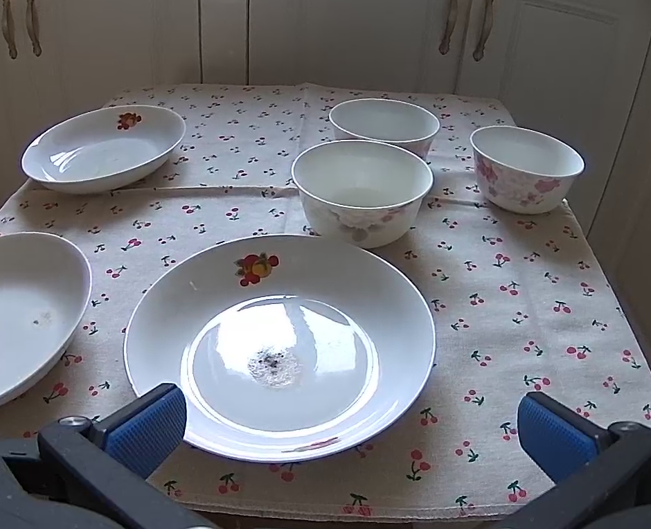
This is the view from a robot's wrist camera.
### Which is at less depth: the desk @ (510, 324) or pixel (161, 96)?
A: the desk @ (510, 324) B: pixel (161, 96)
A

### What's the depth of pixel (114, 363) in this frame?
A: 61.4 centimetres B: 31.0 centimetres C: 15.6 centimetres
B

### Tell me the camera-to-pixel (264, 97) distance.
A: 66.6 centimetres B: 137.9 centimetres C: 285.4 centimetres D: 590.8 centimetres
A

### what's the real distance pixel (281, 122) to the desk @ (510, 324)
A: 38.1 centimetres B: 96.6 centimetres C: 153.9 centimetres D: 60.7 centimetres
A

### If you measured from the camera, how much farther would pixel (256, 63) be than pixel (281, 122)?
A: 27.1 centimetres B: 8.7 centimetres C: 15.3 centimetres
A

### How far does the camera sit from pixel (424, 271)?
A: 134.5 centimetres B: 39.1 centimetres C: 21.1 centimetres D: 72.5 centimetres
B

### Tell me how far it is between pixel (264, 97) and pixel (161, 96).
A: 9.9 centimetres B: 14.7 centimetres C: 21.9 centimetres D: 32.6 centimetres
B

